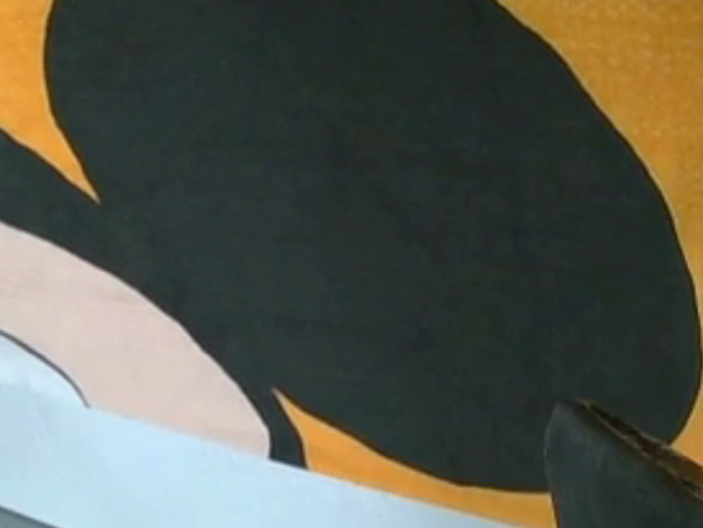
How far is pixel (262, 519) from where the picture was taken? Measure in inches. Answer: 13.4
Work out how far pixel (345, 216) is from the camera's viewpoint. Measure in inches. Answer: 8.1
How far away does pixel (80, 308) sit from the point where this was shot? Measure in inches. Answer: 11.2
